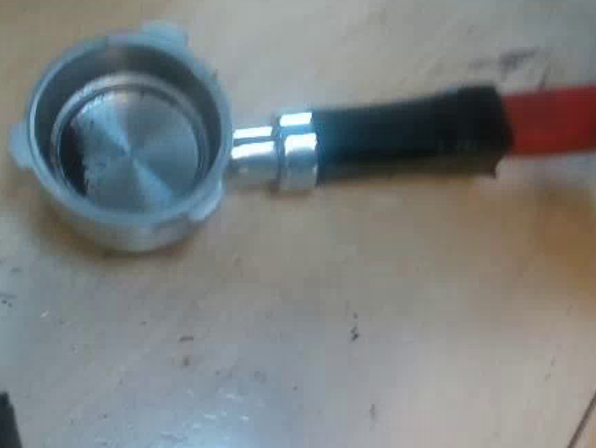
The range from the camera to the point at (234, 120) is 29.6 centimetres.
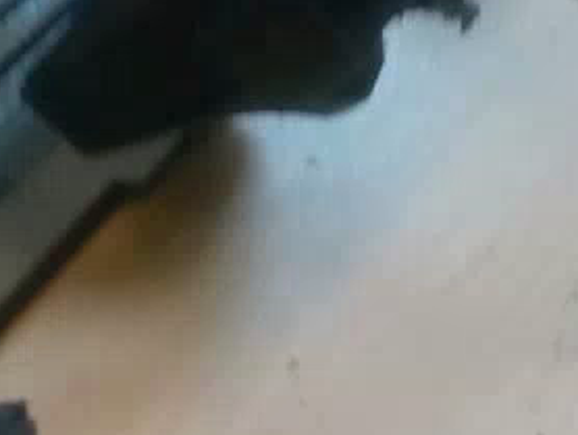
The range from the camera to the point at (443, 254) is 39.1 centimetres.
